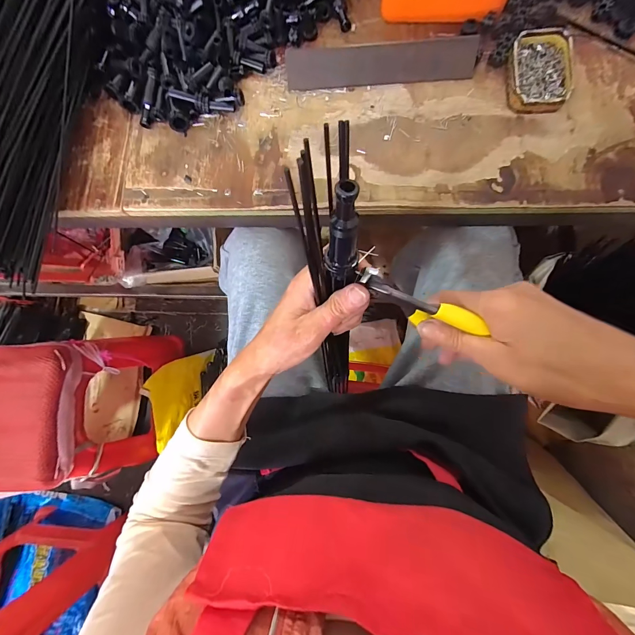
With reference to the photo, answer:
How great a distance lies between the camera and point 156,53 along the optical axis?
392mm

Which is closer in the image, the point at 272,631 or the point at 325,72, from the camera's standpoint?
the point at 272,631

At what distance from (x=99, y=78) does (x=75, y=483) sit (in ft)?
2.58

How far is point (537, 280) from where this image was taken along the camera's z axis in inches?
25.99

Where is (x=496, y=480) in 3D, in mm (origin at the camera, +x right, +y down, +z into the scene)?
(228, 208, 412)

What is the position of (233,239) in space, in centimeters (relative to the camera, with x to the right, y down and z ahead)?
(-11.3, -10.5, 43.8)

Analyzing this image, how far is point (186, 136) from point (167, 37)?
0.10m

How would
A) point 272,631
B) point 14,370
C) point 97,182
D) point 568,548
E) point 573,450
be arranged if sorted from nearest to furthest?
point 272,631, point 97,182, point 568,548, point 14,370, point 573,450

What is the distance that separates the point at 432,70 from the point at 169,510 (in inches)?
22.12

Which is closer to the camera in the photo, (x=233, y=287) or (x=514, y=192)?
(x=514, y=192)

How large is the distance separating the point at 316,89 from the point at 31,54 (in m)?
0.32

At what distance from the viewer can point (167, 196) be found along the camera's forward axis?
1.296 feet

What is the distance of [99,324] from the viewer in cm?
115.4

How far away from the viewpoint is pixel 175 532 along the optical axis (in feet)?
1.03

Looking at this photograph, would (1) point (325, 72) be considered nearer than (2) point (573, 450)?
Yes

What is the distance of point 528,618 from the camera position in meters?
0.17

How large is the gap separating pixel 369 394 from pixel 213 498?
0.23m

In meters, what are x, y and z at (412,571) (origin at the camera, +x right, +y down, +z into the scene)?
(0.058, 0.156, 0.200)

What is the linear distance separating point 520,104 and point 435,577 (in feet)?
1.47

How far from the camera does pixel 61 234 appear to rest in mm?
1020

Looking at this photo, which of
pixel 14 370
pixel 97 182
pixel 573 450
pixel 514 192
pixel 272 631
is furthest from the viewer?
pixel 573 450

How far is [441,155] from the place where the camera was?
37.3 cm

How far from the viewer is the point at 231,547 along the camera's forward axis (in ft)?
0.70
